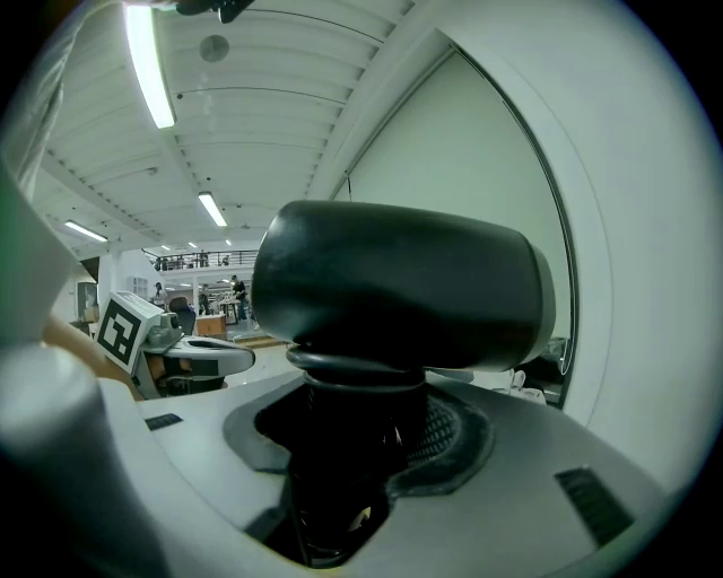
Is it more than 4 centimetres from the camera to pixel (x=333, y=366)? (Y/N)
Y
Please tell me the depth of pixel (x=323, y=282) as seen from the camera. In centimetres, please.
6.8 centimetres
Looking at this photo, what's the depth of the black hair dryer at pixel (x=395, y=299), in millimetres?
67 millimetres
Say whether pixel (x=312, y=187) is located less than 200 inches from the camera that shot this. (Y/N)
Y
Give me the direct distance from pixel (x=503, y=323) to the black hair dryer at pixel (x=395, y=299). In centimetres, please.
5.2 centimetres
